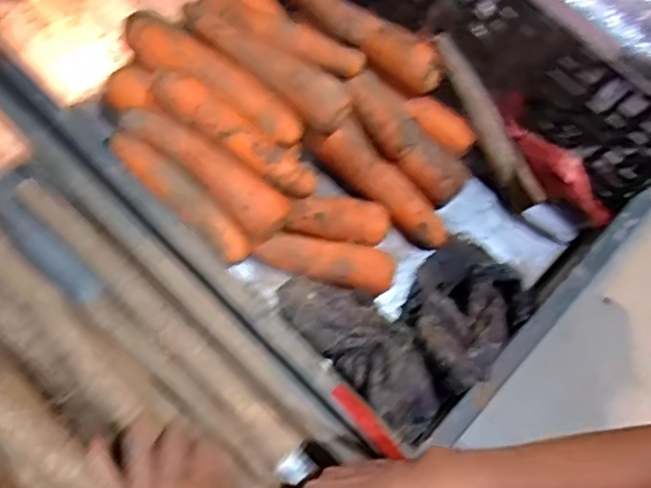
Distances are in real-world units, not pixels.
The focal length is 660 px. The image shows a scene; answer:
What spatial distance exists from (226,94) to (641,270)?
122.9 cm

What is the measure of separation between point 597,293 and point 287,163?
3.680ft

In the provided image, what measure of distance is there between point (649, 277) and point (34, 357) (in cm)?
138.3

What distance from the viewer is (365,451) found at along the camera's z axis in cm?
52.5

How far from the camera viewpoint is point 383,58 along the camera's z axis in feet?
2.25

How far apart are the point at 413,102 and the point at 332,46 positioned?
10.7 centimetres

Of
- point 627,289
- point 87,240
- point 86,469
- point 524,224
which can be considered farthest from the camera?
point 627,289

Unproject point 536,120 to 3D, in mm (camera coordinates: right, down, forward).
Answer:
(212, -124, 665)

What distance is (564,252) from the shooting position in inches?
28.05

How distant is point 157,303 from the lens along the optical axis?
0.58 m

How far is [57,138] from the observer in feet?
1.91

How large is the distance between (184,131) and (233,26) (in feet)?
0.42

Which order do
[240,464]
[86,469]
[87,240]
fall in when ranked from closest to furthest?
[86,469] → [240,464] → [87,240]

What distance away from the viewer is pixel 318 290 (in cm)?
62.8

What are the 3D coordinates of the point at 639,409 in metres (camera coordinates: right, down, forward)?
(0.683, 0.361, 1.445)

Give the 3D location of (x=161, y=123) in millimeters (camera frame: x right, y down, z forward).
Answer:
(-152, -112, 603)

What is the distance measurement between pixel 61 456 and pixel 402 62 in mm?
479

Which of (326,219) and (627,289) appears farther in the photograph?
(627,289)

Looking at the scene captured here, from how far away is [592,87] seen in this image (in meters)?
0.58

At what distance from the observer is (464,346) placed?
1.830 ft

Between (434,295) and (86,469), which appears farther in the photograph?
(434,295)

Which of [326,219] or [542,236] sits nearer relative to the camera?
[326,219]

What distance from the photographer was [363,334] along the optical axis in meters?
0.59
